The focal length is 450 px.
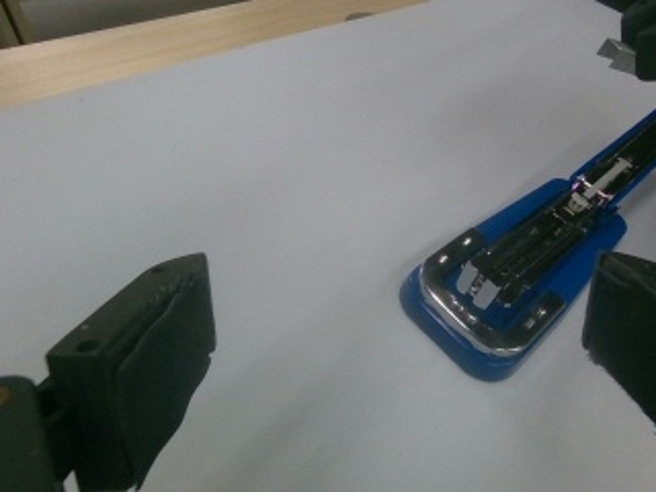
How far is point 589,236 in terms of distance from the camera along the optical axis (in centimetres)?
20.9

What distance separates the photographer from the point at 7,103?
0.279 m

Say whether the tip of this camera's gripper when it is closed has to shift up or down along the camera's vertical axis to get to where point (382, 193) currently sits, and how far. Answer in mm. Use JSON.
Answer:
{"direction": "up", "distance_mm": 35}

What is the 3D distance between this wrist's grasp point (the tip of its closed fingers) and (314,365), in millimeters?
73

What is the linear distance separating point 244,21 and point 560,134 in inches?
10.72

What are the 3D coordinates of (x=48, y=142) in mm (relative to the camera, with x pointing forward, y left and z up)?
(232, 141, 52)

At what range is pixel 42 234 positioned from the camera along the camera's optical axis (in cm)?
19.6

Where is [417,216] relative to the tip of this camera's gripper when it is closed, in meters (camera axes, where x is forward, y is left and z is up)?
(0.116, -0.030, 0.023)

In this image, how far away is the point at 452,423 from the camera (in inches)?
6.38

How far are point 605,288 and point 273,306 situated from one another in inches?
5.25

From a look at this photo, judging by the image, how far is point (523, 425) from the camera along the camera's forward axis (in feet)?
0.537

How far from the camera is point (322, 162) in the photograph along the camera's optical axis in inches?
9.71

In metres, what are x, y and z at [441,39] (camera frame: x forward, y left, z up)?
(0.361, -0.094, 0.170)

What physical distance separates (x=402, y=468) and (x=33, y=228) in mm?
180

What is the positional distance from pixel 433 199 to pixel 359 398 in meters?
0.119

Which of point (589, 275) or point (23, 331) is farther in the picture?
point (589, 275)

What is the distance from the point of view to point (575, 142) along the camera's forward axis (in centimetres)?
28.9

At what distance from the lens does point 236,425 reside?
0.154 meters

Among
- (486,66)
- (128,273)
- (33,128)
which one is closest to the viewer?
(128,273)

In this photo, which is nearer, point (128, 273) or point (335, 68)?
point (128, 273)

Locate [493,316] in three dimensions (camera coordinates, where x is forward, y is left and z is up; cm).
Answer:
(17.3, -6.6, -2.8)

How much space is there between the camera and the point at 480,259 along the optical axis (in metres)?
0.163

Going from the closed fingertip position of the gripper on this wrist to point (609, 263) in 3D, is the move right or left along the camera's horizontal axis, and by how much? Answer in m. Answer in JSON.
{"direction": "right", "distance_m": 0.033}

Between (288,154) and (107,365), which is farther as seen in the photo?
(288,154)

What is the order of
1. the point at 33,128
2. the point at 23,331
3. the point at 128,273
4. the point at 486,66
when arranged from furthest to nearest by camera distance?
1. the point at 486,66
2. the point at 33,128
3. the point at 128,273
4. the point at 23,331

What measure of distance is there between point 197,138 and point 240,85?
2.30 inches

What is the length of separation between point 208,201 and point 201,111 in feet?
0.239
